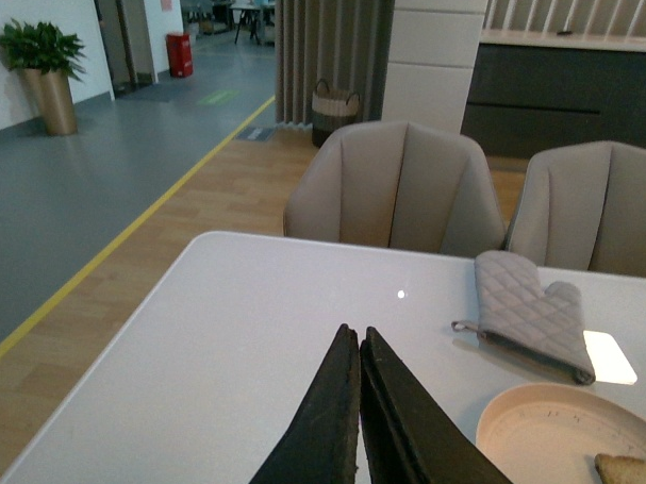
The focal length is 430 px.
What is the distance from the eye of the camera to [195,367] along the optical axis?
0.54m

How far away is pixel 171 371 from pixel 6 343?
1331 mm

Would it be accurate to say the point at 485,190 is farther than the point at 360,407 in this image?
Yes

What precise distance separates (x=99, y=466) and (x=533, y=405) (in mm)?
476

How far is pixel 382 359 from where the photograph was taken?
0.09 metres

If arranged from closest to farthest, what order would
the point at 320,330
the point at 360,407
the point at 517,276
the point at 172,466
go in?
the point at 360,407, the point at 172,466, the point at 320,330, the point at 517,276

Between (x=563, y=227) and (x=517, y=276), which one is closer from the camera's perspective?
(x=517, y=276)

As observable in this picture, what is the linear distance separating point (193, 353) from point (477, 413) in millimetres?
363

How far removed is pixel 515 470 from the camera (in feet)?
1.39

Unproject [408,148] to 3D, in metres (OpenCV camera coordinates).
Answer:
(0.178, -0.195, 0.892)

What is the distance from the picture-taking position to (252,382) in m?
0.52

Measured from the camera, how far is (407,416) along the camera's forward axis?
0.07m

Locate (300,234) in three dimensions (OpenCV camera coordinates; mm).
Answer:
(-46, -15, 881)

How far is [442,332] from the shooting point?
24.07 inches

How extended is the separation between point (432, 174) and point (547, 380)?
478 mm

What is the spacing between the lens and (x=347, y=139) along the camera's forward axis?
2.883ft

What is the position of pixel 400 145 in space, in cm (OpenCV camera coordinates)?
(16.2, -20.2, 89.2)

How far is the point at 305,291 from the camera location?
0.69 meters

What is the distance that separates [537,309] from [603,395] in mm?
140

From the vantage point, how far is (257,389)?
513 mm

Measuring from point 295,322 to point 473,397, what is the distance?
0.852 feet

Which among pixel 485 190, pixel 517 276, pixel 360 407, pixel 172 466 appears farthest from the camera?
pixel 485 190

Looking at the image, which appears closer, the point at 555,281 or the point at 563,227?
the point at 555,281
